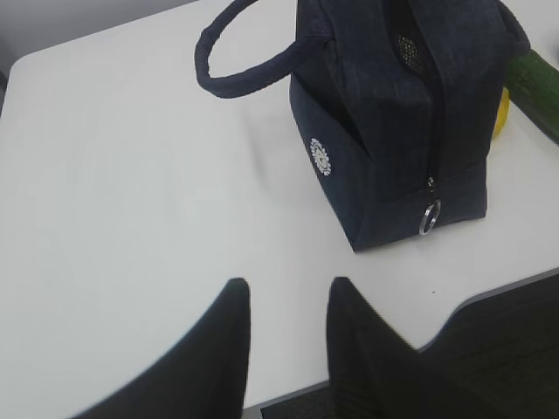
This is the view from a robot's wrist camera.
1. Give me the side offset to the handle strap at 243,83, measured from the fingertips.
Left by 3.0 centimeters.
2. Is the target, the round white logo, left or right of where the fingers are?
Right.
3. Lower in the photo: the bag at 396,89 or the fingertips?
The fingertips.
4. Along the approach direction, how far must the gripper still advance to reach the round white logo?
27.1 centimeters.
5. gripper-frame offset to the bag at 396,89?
Right by 6.9 centimeters, up by 3.8 centimeters, forward by 17.1 centimeters.
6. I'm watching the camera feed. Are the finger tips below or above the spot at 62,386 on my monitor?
Above.
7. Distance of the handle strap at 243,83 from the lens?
30.6 centimeters.
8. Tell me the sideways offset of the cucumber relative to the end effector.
Right by 24.4 centimeters.
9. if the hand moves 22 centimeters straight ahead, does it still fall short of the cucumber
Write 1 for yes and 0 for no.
1
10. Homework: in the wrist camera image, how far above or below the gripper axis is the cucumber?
Up by 2.7 centimeters.
